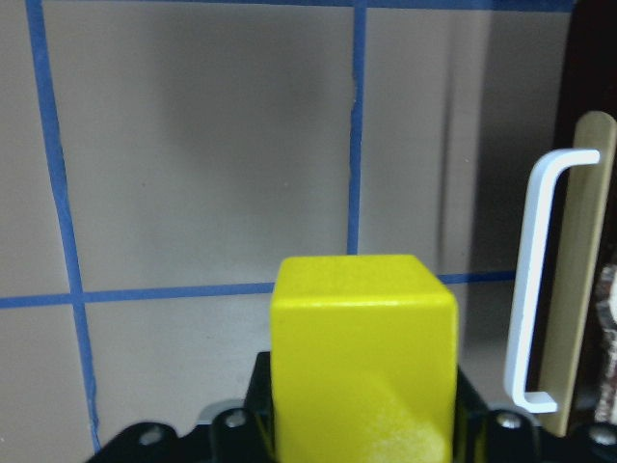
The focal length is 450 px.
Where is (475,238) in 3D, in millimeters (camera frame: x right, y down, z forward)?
(157, 8, 431)

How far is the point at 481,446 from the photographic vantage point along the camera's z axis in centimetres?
10.5

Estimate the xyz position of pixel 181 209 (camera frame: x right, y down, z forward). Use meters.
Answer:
(-0.112, -0.018, 0.382)

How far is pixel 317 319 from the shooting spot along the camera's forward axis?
11.9 cm

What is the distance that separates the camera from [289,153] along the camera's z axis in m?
0.384

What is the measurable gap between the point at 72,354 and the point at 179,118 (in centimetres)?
23.1

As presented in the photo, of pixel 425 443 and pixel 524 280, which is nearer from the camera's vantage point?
pixel 425 443

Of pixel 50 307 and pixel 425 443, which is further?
pixel 50 307

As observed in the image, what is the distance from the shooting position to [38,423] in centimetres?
40.9

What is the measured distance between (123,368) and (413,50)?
1.253 feet

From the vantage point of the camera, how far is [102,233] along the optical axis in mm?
376

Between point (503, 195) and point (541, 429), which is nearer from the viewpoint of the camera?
point (541, 429)

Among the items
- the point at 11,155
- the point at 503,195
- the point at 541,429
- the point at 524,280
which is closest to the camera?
the point at 541,429

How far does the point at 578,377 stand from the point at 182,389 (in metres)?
0.331

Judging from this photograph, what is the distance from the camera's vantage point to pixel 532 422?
0.369 feet

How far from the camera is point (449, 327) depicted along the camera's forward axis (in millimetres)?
121

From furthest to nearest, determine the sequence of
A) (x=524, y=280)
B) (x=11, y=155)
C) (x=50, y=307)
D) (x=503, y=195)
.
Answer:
1. (x=503, y=195)
2. (x=50, y=307)
3. (x=11, y=155)
4. (x=524, y=280)

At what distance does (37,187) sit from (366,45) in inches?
11.51

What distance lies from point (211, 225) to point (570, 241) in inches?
10.82

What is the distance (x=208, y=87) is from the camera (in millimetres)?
360

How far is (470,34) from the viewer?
0.381 meters

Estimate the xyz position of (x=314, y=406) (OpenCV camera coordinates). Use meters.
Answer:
(0.001, 0.048, 0.122)

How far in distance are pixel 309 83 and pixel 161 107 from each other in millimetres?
122
